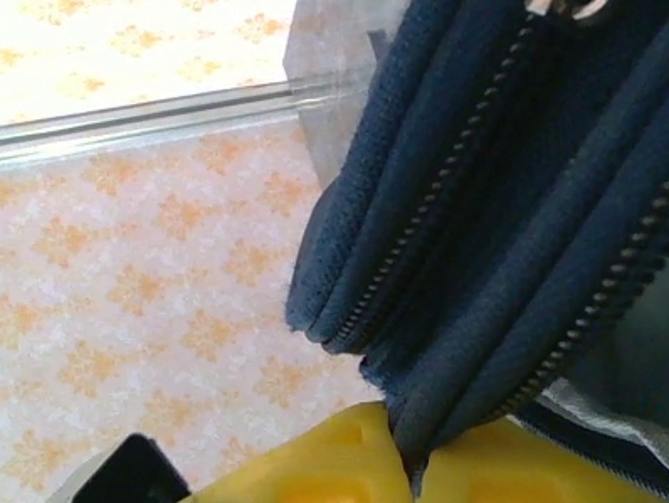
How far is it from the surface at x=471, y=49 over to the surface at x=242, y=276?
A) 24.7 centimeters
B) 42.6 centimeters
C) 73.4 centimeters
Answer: C)
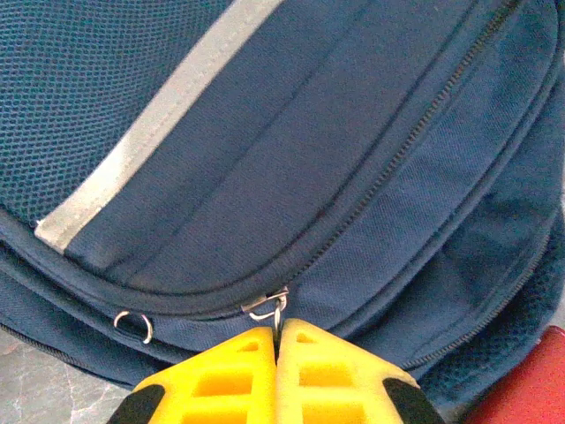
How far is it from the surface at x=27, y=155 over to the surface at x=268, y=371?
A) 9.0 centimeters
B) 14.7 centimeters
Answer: A)
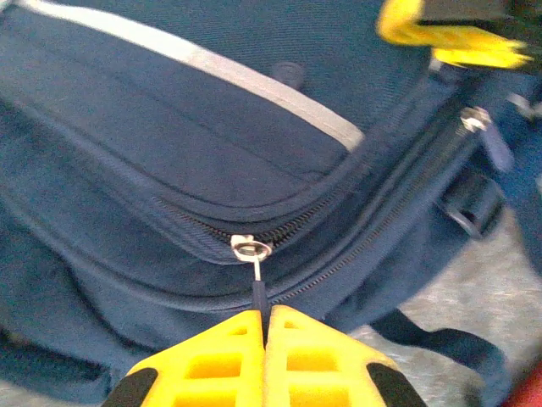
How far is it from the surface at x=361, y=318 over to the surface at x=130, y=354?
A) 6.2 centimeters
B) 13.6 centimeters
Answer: B)
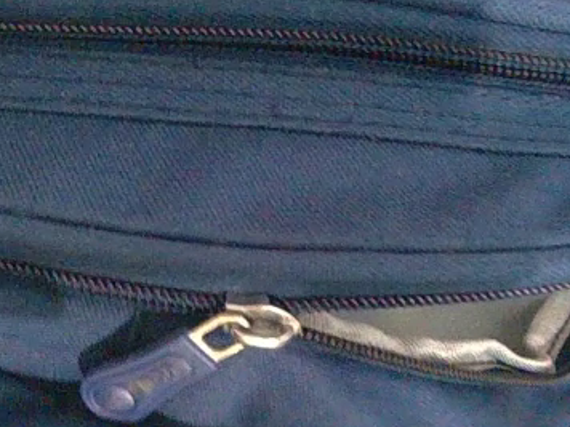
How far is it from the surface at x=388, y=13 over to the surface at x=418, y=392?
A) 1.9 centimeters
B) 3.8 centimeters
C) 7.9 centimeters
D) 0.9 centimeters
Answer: C)
